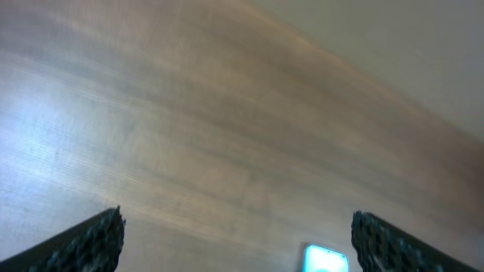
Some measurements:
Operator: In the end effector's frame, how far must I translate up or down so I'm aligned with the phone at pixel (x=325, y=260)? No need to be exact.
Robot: down: 24 cm
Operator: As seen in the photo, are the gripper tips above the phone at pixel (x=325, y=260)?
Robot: yes
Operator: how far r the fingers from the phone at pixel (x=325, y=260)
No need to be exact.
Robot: 31 cm
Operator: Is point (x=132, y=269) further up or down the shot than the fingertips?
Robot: down
